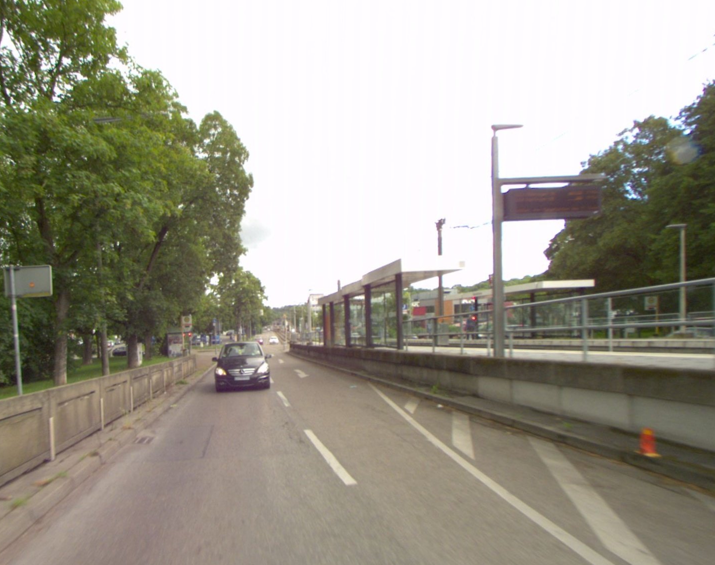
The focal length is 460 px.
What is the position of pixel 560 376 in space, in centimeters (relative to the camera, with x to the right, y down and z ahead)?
(276, 139, 726)

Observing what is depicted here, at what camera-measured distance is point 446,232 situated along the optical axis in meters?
25.8

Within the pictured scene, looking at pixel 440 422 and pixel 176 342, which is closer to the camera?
pixel 440 422

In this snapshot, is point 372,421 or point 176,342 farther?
point 176,342

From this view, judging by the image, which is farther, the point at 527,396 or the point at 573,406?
the point at 527,396

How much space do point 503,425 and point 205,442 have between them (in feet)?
16.0

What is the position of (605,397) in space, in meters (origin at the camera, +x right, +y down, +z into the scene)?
(2.96, 1.49, 6.45)

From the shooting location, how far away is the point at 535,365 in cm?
946

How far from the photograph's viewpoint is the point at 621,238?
3585 centimetres

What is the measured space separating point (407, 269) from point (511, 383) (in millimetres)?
5853

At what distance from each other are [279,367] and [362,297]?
8.48 m

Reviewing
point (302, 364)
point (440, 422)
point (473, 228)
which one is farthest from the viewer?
point (302, 364)

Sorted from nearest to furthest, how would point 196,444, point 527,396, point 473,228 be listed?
point 196,444, point 527,396, point 473,228

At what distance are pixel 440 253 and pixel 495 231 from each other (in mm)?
16244

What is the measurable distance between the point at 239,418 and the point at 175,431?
1.64m

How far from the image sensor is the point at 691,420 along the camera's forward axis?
541cm

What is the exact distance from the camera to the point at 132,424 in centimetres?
809

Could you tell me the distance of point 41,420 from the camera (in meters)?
4.63

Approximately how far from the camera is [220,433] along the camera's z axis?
7.79 meters

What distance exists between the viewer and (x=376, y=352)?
59.3 ft

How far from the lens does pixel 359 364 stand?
1867cm

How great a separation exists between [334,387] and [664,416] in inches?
408

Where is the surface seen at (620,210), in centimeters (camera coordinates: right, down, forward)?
(1756, -457, 3863)
